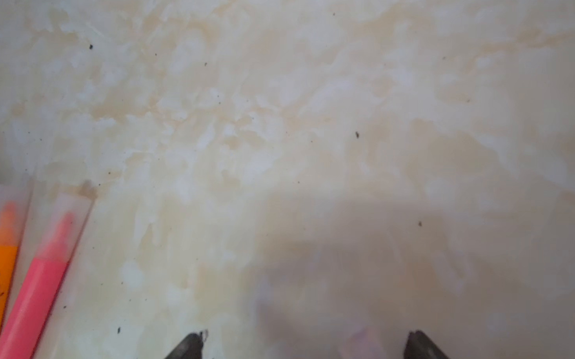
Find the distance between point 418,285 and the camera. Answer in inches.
3.8 in or so.

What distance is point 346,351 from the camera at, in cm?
Roughly 10.0 cm from the viewpoint.

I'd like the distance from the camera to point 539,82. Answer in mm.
Roughly 99 mm.

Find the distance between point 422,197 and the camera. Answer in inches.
It's roughly 4.1 in from the lens.

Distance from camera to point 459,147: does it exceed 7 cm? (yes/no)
Yes

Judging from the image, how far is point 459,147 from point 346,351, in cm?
My estimate is 8.9 cm.

